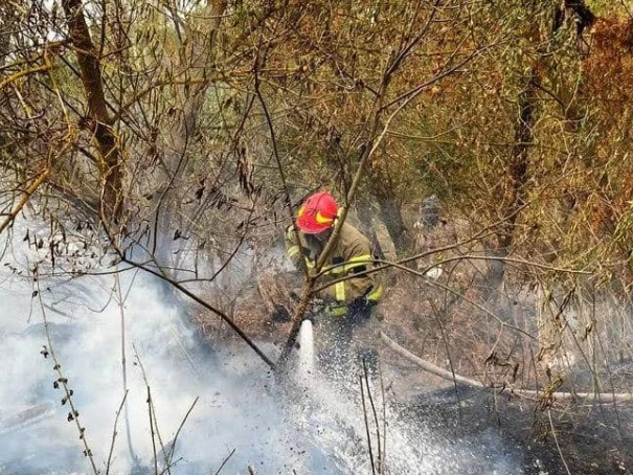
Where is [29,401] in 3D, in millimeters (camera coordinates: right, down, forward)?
(-3009, 1718, 5547)

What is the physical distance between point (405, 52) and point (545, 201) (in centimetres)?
303

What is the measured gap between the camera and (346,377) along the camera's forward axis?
5.93 metres

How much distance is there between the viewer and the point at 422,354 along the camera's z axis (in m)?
6.71

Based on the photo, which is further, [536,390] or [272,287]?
[272,287]

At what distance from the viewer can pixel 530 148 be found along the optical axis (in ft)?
21.6

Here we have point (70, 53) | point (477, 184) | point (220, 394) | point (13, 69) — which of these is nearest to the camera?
point (13, 69)

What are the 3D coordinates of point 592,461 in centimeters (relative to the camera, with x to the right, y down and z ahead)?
(219, 179, 441)

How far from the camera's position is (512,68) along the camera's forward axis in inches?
241

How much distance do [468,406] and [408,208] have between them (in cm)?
383

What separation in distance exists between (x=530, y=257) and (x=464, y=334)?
148cm

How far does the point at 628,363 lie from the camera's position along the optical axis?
557 cm

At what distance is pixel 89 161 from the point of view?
434 cm

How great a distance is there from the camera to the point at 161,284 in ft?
22.7

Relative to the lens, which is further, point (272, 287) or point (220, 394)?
point (272, 287)

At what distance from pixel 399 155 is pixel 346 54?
1.83 m

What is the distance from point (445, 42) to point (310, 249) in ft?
8.53

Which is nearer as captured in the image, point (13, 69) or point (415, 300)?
point (13, 69)

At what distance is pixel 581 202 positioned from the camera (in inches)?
234

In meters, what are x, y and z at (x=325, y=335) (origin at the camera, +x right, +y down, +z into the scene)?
(0.11, 1.16, 6.45)

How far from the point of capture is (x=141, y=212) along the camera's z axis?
439 cm

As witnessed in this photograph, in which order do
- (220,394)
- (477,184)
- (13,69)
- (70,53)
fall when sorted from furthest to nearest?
1. (477,184)
2. (220,394)
3. (70,53)
4. (13,69)

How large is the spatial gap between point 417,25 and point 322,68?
49.7 inches
